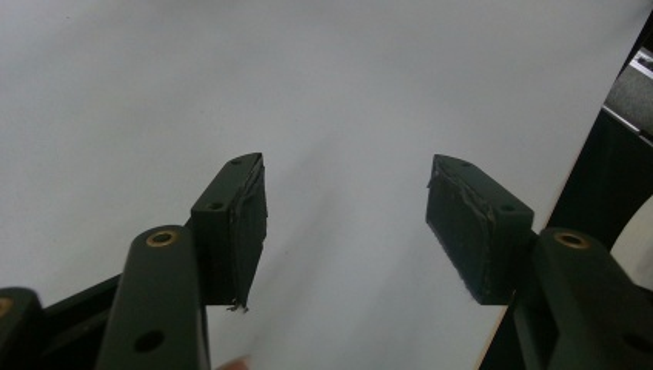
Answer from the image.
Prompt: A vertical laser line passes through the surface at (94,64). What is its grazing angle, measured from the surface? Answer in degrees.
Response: 90

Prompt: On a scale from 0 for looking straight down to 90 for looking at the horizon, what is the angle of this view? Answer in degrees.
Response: 24

